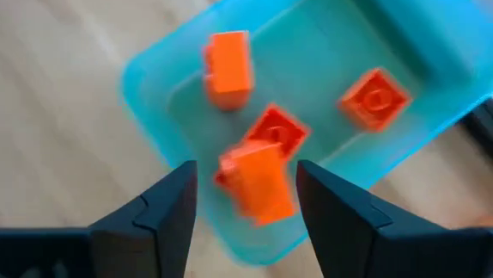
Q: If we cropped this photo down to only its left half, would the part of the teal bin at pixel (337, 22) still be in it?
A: no
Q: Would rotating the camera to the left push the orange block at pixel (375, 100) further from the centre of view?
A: yes
